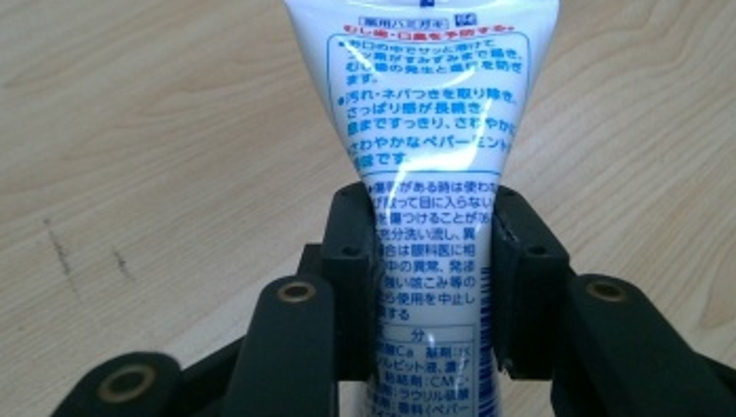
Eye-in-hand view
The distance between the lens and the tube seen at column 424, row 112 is 8.9 centimeters.
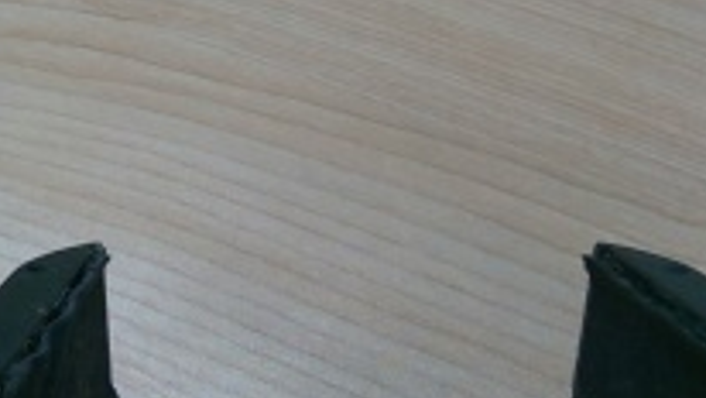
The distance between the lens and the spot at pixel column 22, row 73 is 19.6 centimeters.
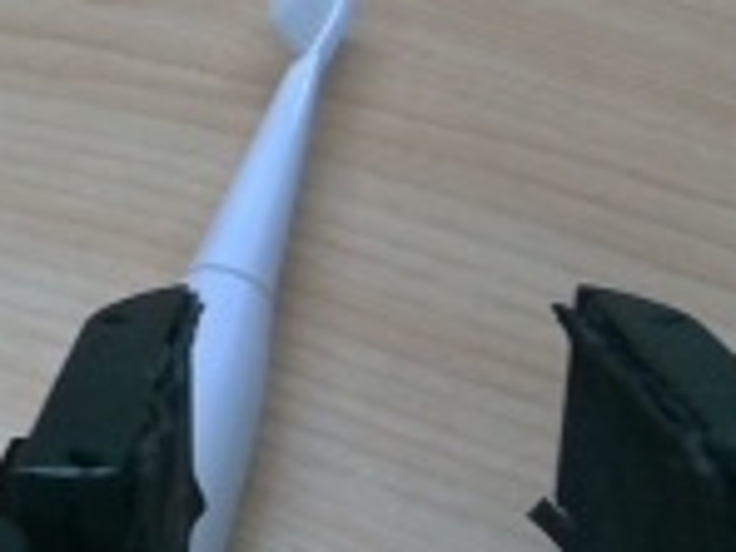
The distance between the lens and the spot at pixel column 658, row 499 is 8.4 centimeters.
